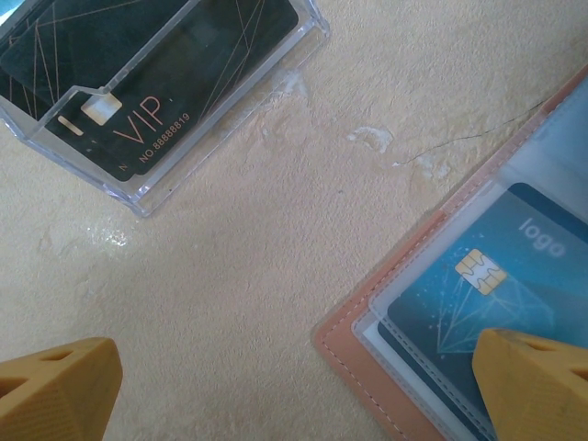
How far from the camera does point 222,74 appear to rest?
5.17 inches

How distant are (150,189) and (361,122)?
0.086 meters

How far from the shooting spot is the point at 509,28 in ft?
0.399

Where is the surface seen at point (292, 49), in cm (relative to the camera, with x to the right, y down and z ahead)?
(0.1, -6.7, 14.2)

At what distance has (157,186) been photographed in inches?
5.66

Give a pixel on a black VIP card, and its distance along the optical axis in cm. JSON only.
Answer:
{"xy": [138, 82], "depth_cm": 12.1}

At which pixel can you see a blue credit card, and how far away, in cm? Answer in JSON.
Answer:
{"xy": [501, 299], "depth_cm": 9.7}

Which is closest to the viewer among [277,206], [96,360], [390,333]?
[96,360]

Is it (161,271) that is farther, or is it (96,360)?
(161,271)

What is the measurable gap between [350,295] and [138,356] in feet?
0.267

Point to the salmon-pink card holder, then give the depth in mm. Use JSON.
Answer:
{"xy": [360, 367], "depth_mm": 110}

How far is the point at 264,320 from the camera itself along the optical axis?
0.122 meters

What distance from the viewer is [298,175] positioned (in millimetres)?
130

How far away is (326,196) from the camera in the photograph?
0.412 feet

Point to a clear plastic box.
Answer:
(165,170)

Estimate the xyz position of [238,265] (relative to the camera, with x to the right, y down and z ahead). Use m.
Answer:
(-0.019, 0.017, 0.129)

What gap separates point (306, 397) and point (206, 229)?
2.68 inches

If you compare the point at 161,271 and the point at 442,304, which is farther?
the point at 161,271

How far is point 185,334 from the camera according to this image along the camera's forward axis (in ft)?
0.420

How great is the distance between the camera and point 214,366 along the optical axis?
122 millimetres

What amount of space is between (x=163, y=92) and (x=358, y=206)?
0.259ft
